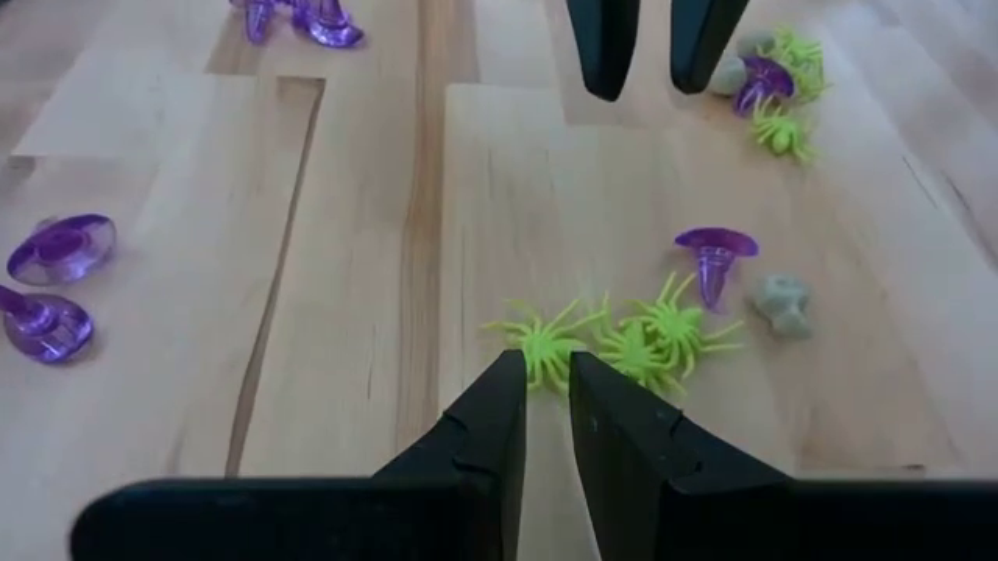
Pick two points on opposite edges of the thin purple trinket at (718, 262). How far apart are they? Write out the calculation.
Actual size ~ 1.8 cm
Endpoints: (698, 272), (756, 245)
Apparent size = sqrt((756 - 698)**2 + (272 - 245)**2) = 64 px
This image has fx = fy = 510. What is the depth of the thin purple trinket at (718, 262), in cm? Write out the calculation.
Depth = focal length * actual size / apparent size = 510 * 1.8 / 64 = 14.3 cm
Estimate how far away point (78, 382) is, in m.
0.117
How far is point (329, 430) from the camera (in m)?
0.117
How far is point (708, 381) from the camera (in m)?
0.132
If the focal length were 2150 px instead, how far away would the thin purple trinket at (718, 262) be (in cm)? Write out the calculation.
Depth = focal length * actual size / apparent size = 2150 * 1.8 / 64 = 60.5 cm
